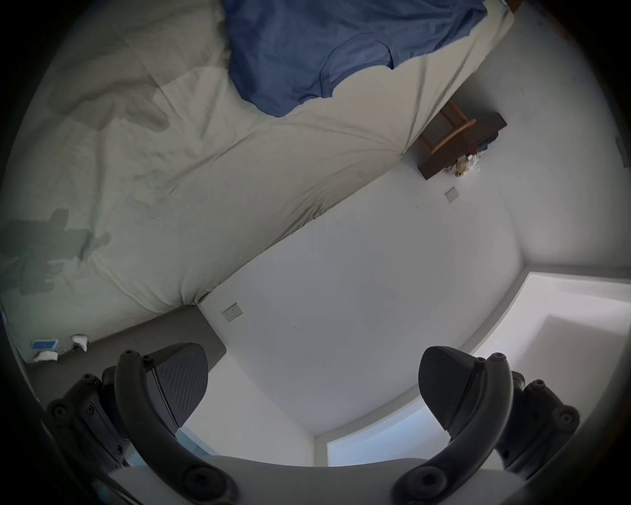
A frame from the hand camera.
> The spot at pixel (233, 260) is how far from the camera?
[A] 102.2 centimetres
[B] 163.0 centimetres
A
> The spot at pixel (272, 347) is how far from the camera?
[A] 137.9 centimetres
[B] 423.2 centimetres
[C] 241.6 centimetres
A
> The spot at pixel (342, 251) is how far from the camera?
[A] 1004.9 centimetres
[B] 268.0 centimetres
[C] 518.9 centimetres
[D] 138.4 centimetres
D
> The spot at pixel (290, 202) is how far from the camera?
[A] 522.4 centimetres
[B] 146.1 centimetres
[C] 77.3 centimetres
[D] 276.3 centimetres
C
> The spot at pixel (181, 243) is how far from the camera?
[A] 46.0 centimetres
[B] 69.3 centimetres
A
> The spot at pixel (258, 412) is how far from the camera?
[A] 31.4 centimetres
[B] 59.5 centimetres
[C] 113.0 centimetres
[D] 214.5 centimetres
C
